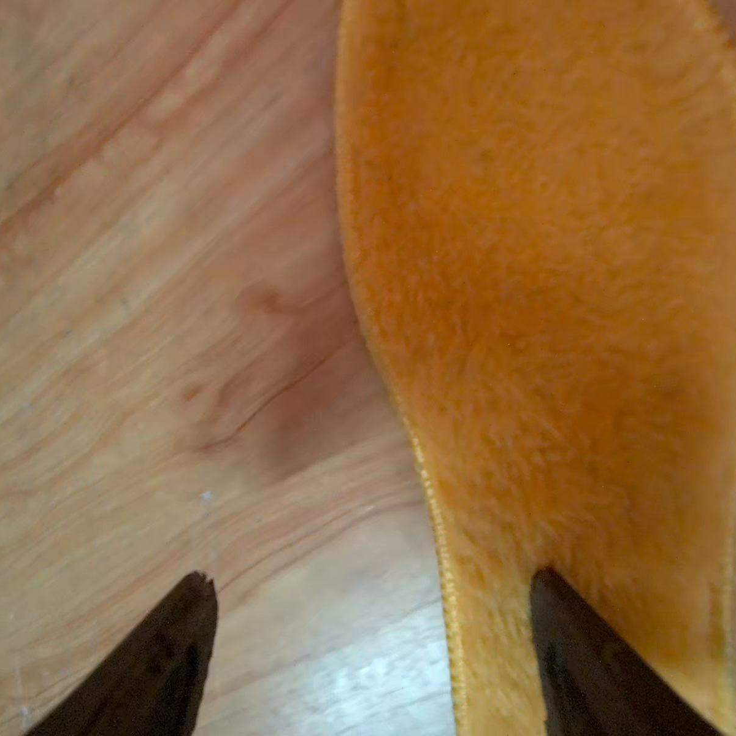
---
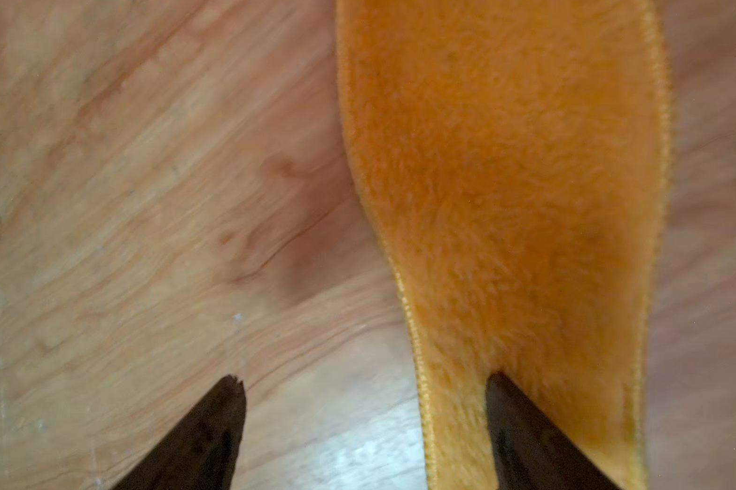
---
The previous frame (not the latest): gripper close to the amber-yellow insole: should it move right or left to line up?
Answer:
Right
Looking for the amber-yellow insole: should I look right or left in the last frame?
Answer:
Right
